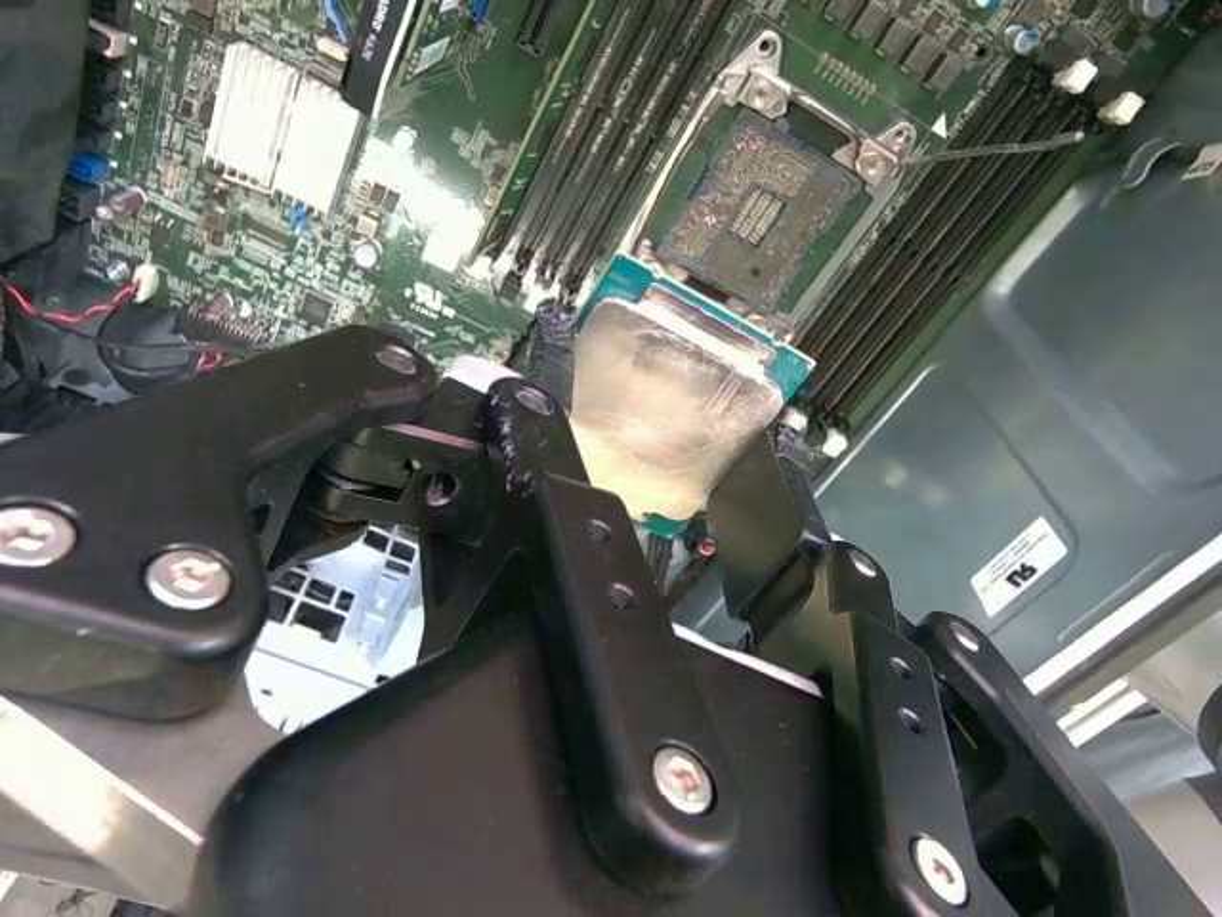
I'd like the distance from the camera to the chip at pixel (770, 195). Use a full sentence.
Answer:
The chip at pixel (770, 195) has a depth from the camera of 26.7 cm.
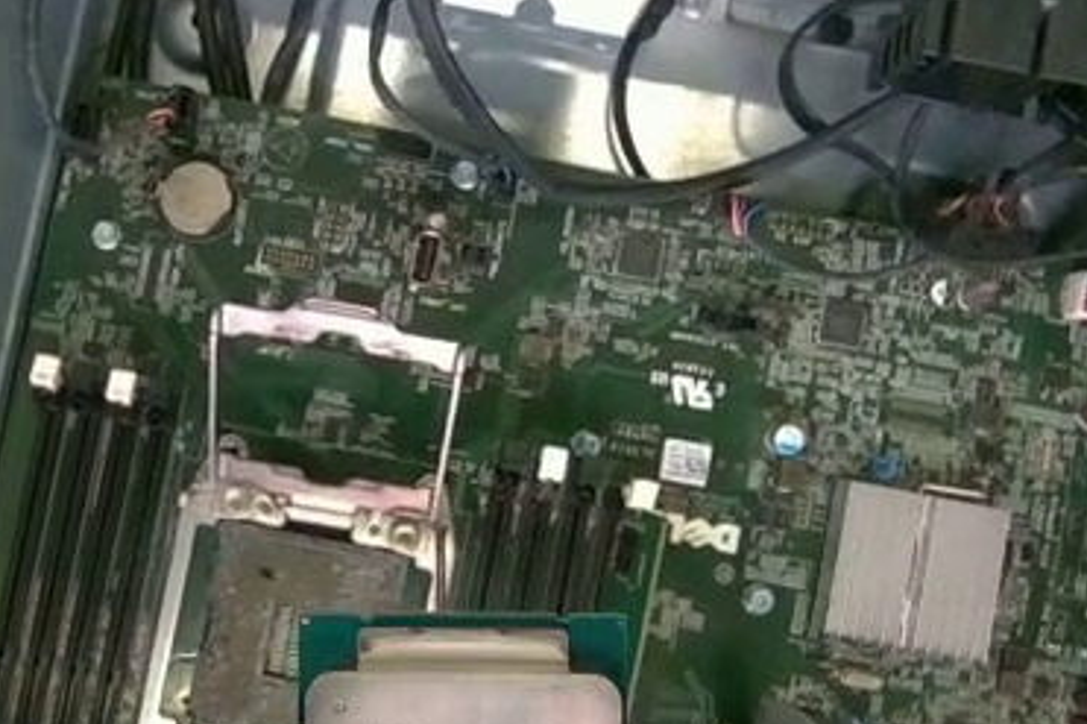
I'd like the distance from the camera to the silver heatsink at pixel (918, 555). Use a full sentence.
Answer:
The silver heatsink at pixel (918, 555) has a depth from the camera of 30.5 cm.
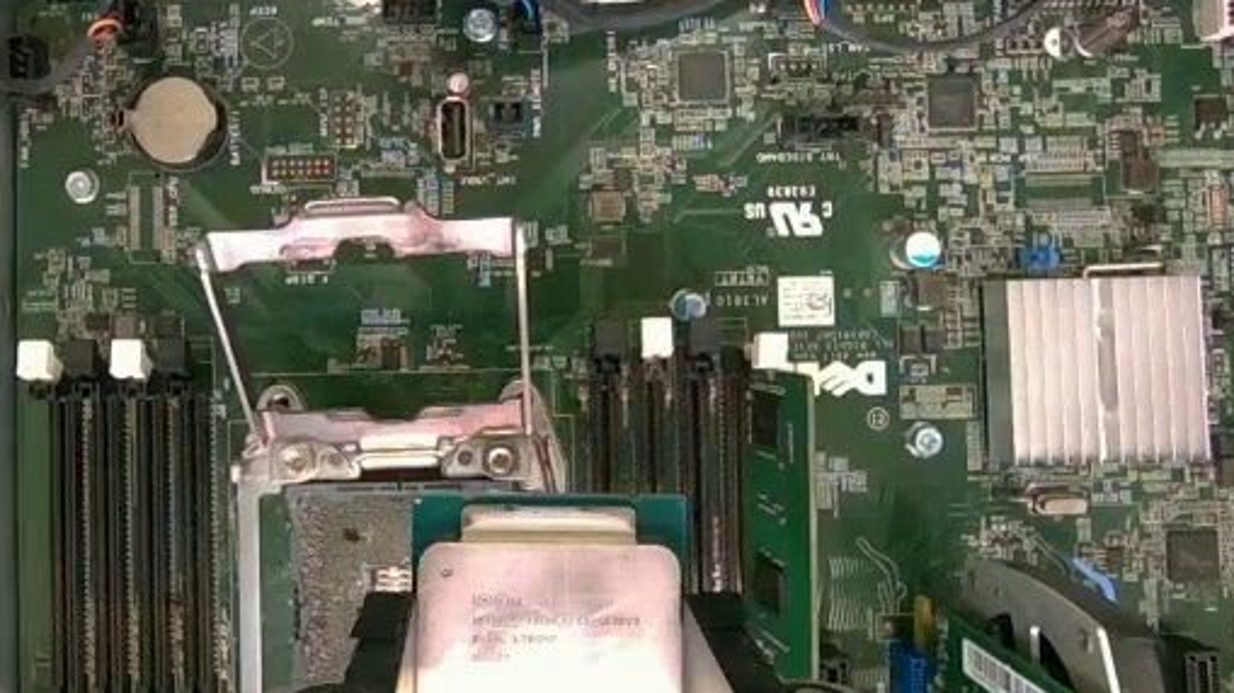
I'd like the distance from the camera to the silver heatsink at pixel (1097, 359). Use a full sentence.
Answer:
The silver heatsink at pixel (1097, 359) has a depth from the camera of 21.1 cm.
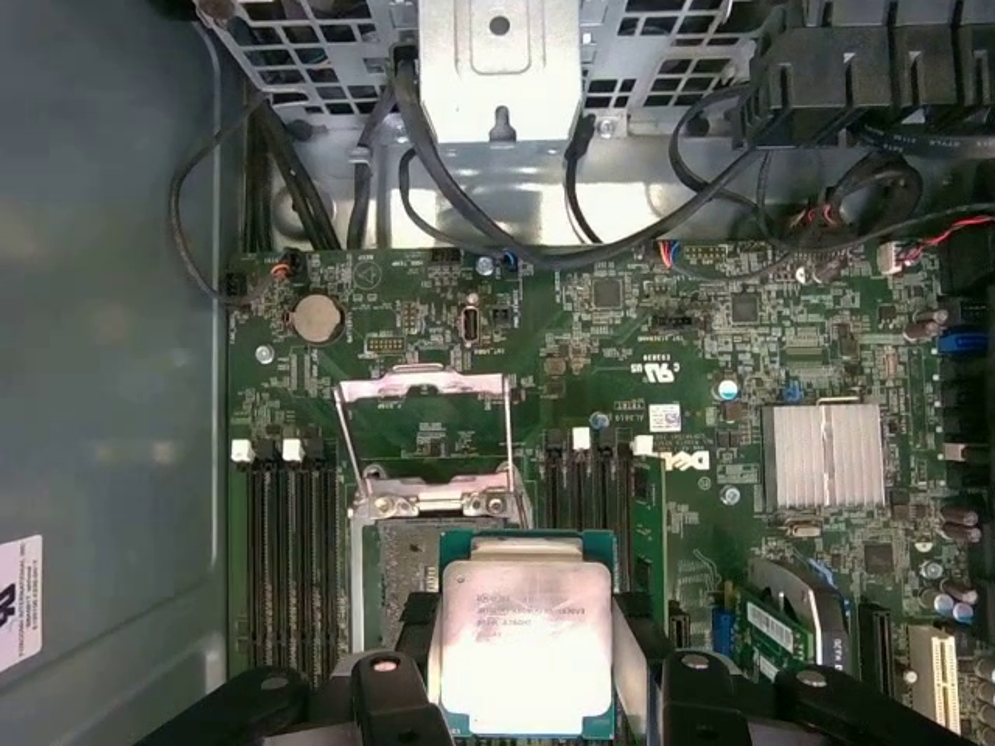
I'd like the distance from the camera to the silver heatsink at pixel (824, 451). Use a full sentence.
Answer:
The silver heatsink at pixel (824, 451) has a depth from the camera of 24.7 cm.
